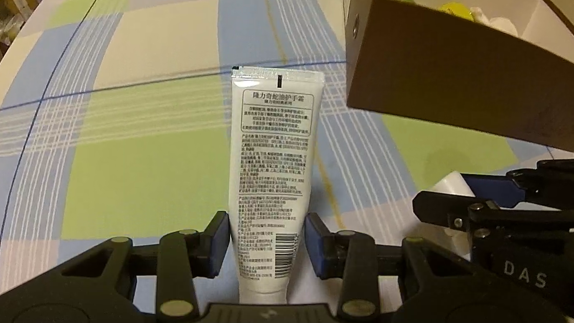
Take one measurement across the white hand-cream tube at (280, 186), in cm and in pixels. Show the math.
Physical size ≈ 4.0 cm
Endpoints: (228, 184), (310, 188)
Size in the image = √((310 - 228)² + (188 - 184)²) = 82 px
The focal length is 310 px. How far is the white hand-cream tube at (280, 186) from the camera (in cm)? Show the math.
Depth = focal length · physical size / size in the image = 310 · 4.0 / 82 = 15.1 cm
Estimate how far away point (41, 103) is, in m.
0.292
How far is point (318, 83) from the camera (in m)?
0.140
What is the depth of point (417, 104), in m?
0.274
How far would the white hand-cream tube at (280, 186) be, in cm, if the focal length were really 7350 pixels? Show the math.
Depth = focal length · physical size / size in the image = 7350 · 4.0 / 82 = 358.5 cm
